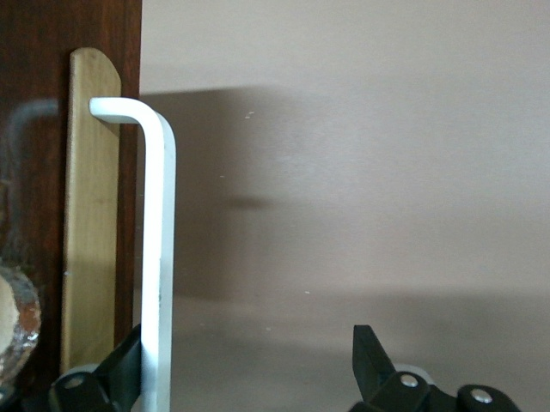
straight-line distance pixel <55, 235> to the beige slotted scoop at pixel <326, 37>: No beige slotted scoop in view
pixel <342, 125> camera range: 10.3 inches
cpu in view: No
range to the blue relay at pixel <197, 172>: Blue relay not visible
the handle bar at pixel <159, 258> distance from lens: 4.9 inches
